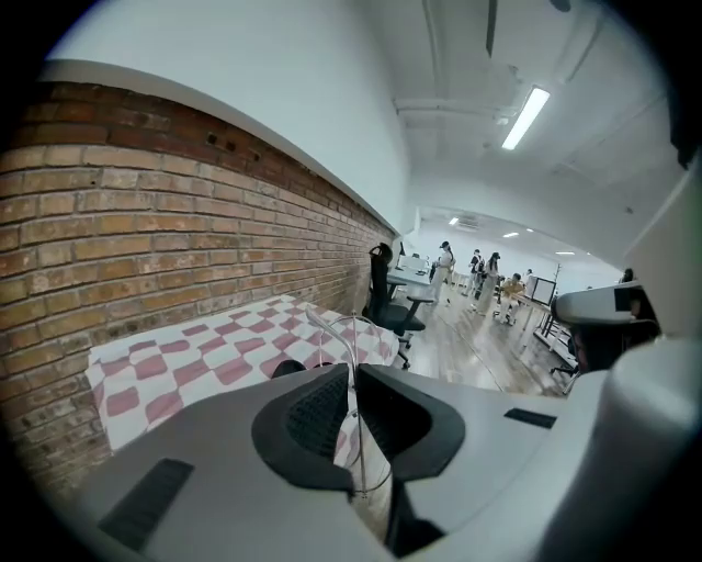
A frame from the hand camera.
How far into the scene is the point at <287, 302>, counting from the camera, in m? 0.757 m
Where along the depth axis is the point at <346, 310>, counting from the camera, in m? 1.743 m
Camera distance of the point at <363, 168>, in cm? 107.1 cm
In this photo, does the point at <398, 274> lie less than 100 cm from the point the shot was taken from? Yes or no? No
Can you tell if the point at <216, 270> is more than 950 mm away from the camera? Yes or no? No
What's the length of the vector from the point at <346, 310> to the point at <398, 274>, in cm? 99.4 cm
